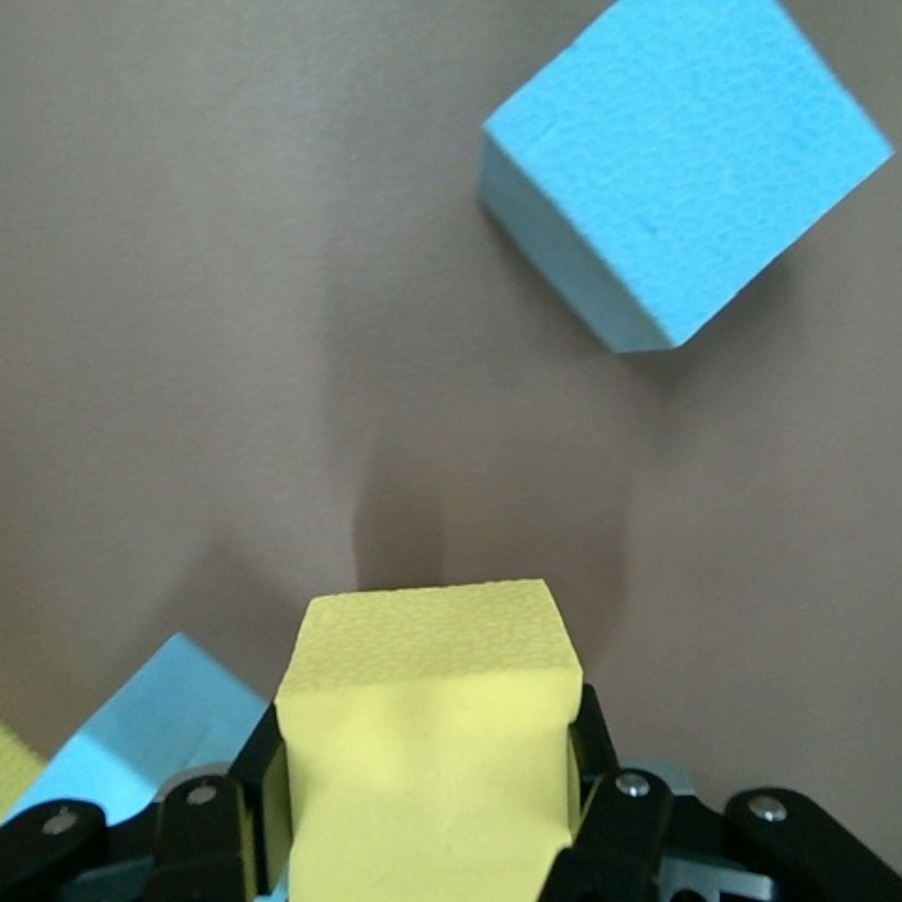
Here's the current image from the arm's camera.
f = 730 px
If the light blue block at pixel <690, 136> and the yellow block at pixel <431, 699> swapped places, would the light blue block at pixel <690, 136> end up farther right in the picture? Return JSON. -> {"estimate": "no"}
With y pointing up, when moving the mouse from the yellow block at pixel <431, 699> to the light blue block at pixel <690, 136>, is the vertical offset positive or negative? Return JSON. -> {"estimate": "positive"}
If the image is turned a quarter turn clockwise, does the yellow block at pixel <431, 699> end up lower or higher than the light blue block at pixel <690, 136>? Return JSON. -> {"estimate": "higher"}
